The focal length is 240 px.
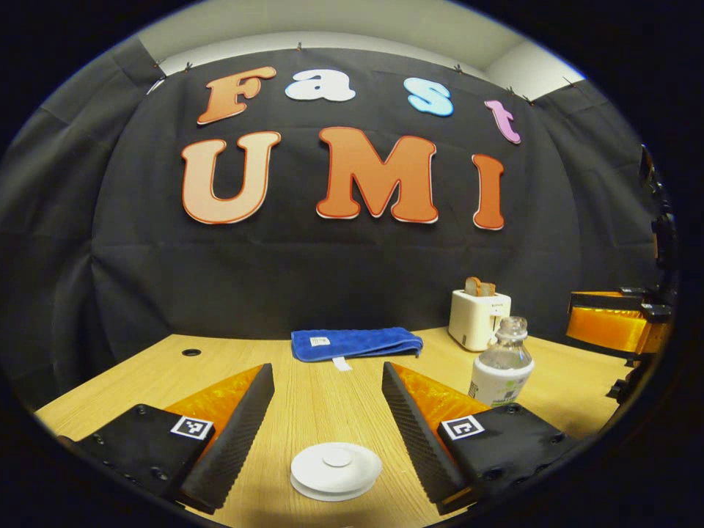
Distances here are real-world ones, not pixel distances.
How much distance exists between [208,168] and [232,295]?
1.417 feet

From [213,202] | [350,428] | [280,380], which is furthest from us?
[213,202]

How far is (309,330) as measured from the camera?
64.1 cm

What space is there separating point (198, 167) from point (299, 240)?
0.404 metres

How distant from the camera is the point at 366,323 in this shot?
2.160 ft

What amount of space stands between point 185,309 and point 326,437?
585mm

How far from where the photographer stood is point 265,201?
1.886 feet

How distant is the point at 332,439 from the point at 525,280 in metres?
0.807

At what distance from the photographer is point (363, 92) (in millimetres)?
597

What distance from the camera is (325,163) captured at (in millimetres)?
584

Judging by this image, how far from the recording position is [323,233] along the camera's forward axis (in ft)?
1.986

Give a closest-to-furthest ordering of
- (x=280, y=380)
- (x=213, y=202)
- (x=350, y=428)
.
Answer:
(x=350, y=428)
(x=280, y=380)
(x=213, y=202)

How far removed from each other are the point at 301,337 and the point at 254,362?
16.1 cm

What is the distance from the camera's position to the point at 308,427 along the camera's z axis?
0.266 meters

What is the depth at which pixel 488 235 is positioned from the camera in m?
0.660

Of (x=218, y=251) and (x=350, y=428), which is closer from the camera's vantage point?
(x=350, y=428)

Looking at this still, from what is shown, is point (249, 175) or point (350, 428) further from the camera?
point (249, 175)

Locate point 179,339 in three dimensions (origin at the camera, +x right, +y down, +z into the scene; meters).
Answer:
(-0.523, 0.267, 0.541)

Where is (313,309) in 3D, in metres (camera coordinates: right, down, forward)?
(-0.106, 0.145, 0.633)

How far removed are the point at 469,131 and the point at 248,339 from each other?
1.110 meters

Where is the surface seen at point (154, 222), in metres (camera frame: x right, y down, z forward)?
(-0.577, -0.145, 0.500)

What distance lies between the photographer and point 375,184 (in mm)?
600
